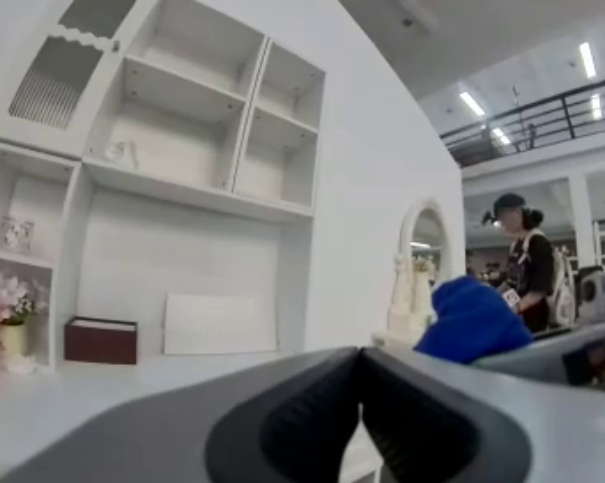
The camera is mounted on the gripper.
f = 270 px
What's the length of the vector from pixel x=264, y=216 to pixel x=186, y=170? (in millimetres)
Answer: Estimated: 332 mm.
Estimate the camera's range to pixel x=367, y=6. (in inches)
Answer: Approximately 143.9 in.
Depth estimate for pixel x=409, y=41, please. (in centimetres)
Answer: It's roughly 408.0 cm from the lens.
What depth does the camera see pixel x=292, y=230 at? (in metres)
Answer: Somewhere near 1.032 m.
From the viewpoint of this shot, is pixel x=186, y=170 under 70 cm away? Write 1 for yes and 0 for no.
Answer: 0
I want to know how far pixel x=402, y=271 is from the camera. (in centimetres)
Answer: It's 149.5 cm away.
